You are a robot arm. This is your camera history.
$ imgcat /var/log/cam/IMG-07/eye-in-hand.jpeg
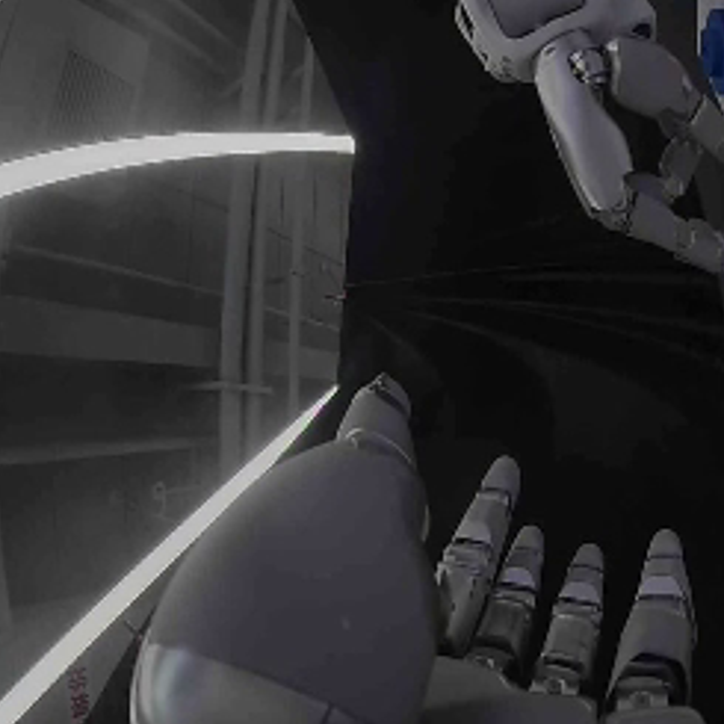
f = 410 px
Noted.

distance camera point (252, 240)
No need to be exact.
2.4 m.
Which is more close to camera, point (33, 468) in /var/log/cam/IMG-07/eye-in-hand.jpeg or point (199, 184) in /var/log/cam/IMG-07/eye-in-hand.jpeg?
Point (33, 468) in /var/log/cam/IMG-07/eye-in-hand.jpeg.
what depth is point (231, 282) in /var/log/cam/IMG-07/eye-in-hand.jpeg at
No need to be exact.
2.3 m.
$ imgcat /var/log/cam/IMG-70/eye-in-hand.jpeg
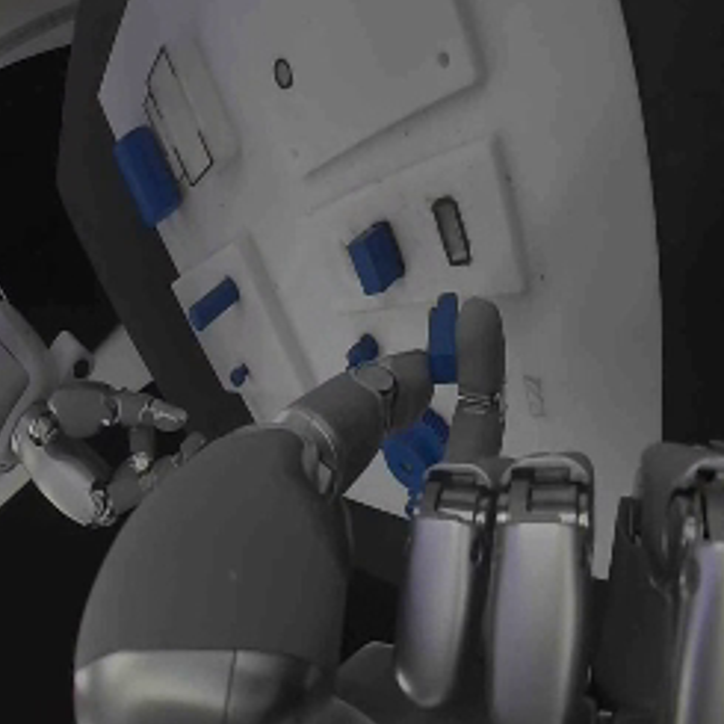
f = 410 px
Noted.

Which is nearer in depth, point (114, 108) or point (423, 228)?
Point (423, 228).
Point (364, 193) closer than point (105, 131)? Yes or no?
Yes.
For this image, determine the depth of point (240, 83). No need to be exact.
0.2 m.
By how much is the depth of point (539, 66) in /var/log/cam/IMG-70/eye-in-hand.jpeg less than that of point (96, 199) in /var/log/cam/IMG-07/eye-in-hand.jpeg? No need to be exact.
1.8 m.
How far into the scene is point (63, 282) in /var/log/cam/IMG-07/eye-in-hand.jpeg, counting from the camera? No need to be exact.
1.8 m.
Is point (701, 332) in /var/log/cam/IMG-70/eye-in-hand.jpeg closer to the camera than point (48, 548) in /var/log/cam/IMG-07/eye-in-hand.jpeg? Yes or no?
Yes.
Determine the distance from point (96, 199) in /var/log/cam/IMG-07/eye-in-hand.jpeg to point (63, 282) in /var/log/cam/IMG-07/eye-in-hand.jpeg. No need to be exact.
0.4 m.
